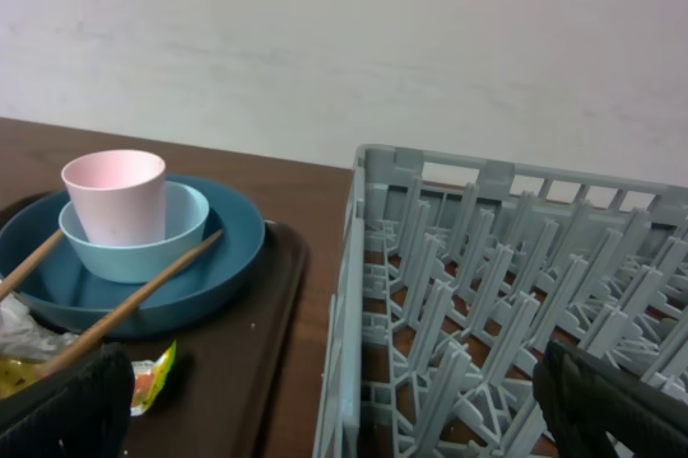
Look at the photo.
Q1. If the pink cup were removed, would the number of items to the right of the gripper, from the camera's view, go down?
A) no
B) yes
A1. A

Q2. If a left-to-right scan line sweeps across the photo, does it pass the gripper before or after the pink cup?
A) before
B) after
A2. B

